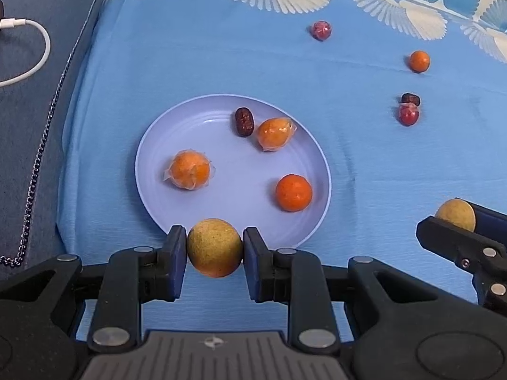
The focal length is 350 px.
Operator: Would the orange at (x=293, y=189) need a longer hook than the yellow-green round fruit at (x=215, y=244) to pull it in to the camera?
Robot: Yes.
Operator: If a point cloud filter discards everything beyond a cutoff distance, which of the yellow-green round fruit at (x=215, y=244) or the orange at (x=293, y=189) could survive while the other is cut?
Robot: The yellow-green round fruit.
